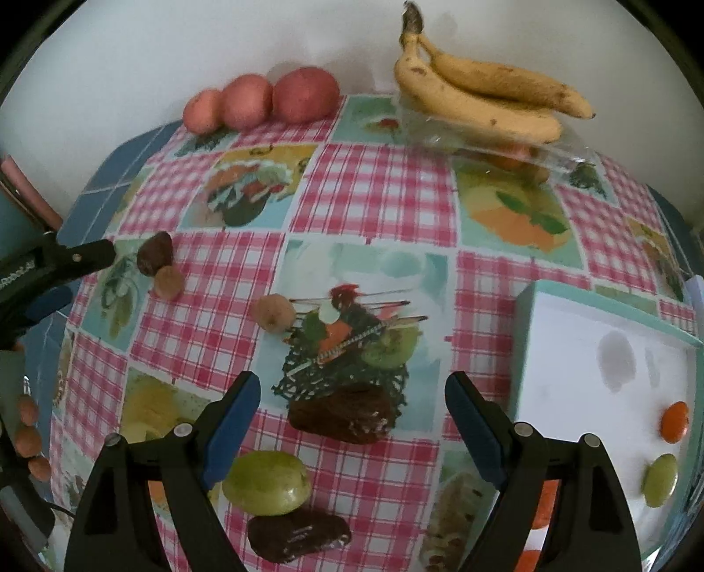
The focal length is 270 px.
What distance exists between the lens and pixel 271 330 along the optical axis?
0.520ft

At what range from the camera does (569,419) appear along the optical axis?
0.122 metres

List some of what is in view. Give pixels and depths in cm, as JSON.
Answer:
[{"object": "dark avocado", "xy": [343, 412], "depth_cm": 12.3}, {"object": "white tray", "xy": [568, 352], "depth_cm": 13.8}, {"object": "kiwi", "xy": [275, 313], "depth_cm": 15.4}, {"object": "green fruit", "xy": [265, 483], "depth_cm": 10.4}]

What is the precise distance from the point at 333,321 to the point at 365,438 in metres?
0.075

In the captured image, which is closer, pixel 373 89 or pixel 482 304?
pixel 482 304

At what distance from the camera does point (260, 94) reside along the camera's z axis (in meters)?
0.233

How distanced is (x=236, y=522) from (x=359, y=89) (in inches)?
18.39

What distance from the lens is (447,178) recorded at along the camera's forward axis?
0.204 m

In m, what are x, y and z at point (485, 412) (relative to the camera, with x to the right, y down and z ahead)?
(0.046, 0.038, 0.078)

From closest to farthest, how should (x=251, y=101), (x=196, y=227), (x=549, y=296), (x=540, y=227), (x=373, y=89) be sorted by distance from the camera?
1. (x=549, y=296)
2. (x=540, y=227)
3. (x=196, y=227)
4. (x=251, y=101)
5. (x=373, y=89)

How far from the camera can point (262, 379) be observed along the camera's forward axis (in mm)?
158

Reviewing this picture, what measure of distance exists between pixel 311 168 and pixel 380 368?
180 millimetres

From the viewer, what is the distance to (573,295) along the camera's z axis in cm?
13.1

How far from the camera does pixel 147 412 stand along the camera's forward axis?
0.151m

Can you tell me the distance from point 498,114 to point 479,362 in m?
0.190

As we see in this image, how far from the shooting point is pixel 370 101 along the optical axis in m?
0.273

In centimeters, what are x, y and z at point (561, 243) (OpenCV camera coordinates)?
(17.2, -4.8, 16.7)

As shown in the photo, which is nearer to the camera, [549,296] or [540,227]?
[549,296]
